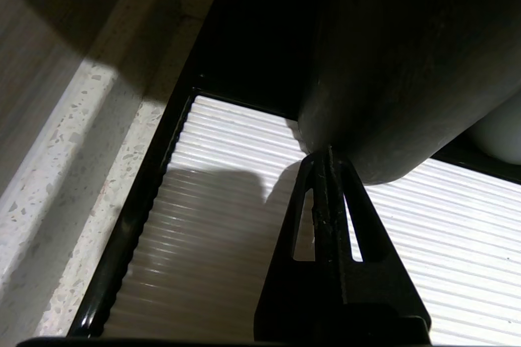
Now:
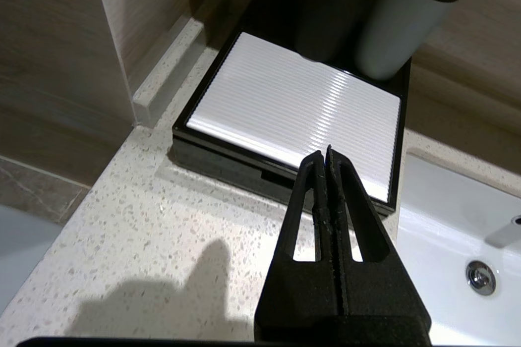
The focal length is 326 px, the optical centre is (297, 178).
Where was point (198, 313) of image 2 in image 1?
out of view
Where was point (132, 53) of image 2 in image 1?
out of view
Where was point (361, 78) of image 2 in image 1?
[476, 155]
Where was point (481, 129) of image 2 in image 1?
out of view
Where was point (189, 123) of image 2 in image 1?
out of view
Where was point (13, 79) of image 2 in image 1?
out of view
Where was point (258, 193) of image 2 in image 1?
out of view
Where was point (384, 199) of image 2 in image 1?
out of view
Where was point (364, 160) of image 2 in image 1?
out of view
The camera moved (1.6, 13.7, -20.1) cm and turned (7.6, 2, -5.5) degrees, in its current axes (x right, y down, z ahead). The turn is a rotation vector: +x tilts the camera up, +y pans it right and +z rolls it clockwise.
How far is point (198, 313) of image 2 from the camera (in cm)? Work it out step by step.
Match in image 1: out of view, so can't triangulate
Depth: about 28.2 cm
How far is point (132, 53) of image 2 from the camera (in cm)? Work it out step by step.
Match in image 1: out of view, so can't triangulate
Depth: about 28.4 cm
